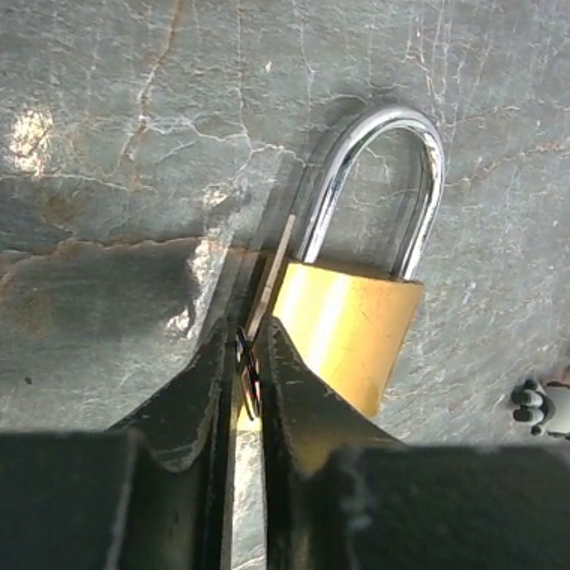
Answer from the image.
(1) how far do the fingers have to go forward to get to the shackle at <383, 120>
Say it as you would aloud.
Solution: Five centimetres
(2) can u tell if the shackle at <383, 120> is left or right of gripper
Solution: Right
(3) How far should you strafe to line up with the padlock at <345, 317>? Say it as you would aloud.
Solution: Right three centimetres
